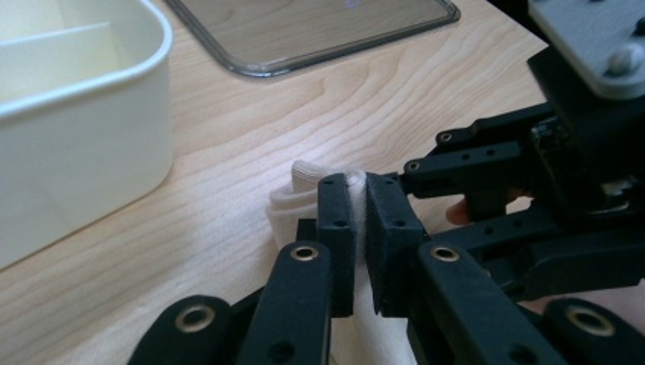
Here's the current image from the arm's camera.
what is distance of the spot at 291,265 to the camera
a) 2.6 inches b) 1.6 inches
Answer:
a)
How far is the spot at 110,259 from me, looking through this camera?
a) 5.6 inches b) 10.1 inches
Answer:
a)
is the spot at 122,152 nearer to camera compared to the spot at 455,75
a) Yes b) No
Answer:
a)
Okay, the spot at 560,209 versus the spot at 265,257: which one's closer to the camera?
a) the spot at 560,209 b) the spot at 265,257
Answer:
a)
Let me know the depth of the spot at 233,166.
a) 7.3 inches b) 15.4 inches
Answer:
a)
